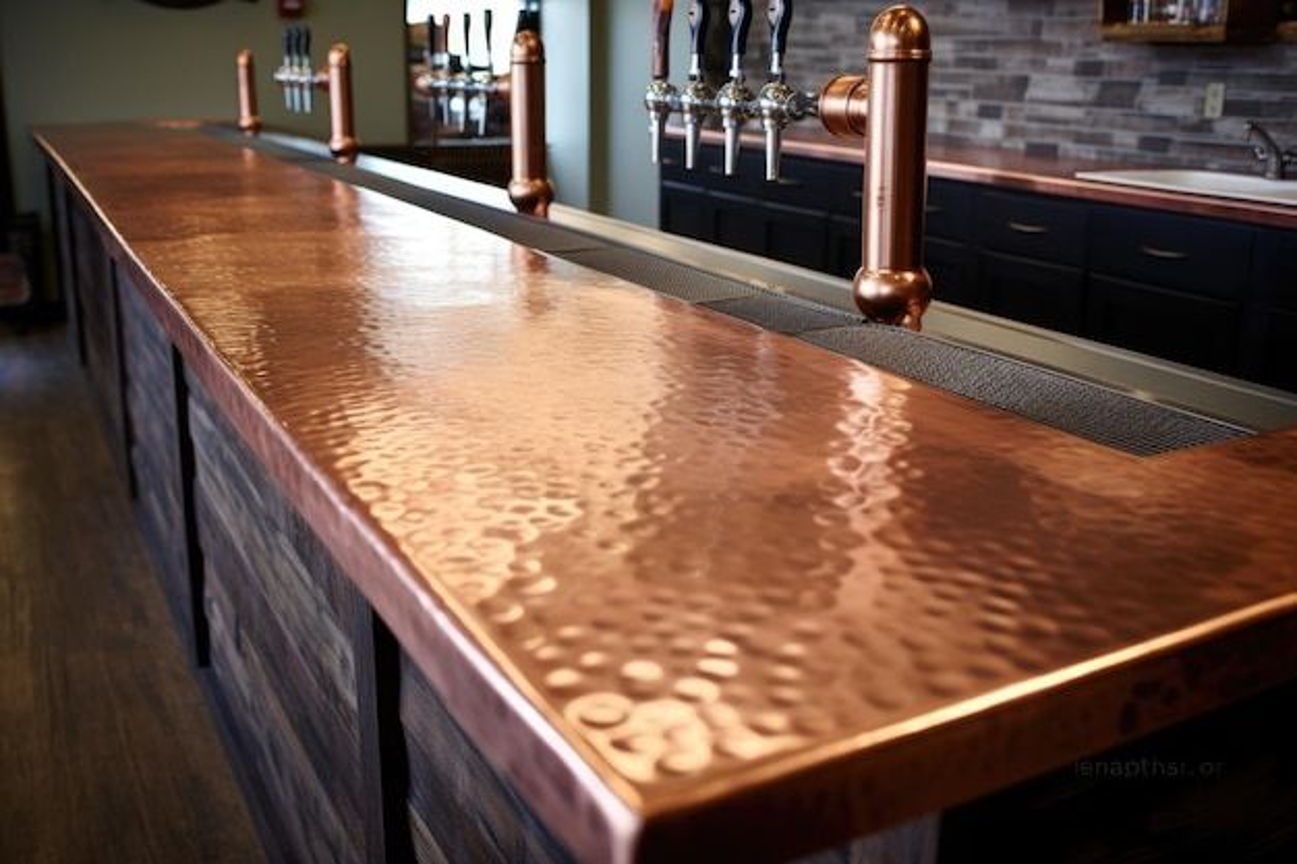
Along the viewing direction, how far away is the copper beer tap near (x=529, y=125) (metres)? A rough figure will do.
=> Its depth is about 4.37 m.
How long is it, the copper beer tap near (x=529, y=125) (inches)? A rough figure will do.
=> Estimated 15 in.
